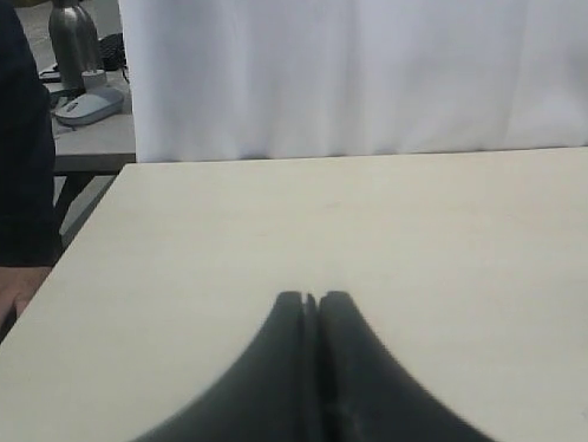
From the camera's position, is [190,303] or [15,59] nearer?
[190,303]

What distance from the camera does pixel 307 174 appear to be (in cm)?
64.5

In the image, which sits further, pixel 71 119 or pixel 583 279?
pixel 71 119

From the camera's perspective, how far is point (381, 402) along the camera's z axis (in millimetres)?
75

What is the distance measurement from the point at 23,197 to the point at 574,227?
19.62 inches

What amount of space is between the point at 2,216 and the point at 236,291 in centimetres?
23.2

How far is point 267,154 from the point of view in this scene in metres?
0.680

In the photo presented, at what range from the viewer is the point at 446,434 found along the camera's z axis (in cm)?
6.7

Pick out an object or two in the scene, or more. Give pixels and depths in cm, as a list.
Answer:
- mouse (86, 104): 82.7 cm
- bottle (70, 32): 90.2 cm

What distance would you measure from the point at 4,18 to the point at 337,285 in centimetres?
36.5

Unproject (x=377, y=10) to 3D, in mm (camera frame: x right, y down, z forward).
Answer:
(86, -217, 590)

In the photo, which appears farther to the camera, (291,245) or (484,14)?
(484,14)

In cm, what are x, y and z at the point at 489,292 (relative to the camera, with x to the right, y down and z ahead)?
(15.0, 5.5, 44.4)

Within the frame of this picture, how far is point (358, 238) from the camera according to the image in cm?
52.2

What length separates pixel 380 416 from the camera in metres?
0.071

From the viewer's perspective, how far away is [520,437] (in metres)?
0.329

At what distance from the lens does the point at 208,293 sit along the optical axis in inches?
18.31

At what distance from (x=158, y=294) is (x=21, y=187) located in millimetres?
179
